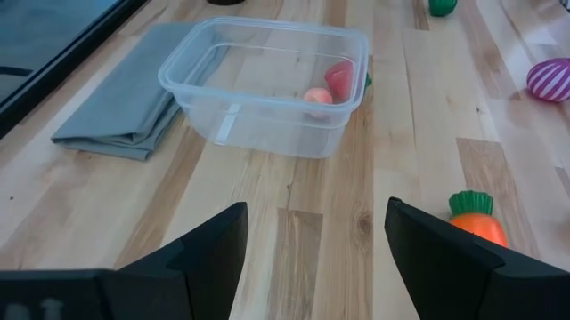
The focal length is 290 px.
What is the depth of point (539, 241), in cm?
24.0
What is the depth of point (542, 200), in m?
0.26
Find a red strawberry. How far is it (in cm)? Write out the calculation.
Pixel: (339, 74)
Opposite edges: (336, 98), (339, 62)
Span in pixels = sqrt((339 - 336)^2 + (98 - 62)^2) = 36 px
Real span ≈ 3.8 cm
Depth = focal length * real span / span in pixels = 290 * 3.8 / 36 = 30.6 cm
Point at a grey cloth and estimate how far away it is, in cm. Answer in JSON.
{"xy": [118, 124], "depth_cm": 29.5}
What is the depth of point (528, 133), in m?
0.32
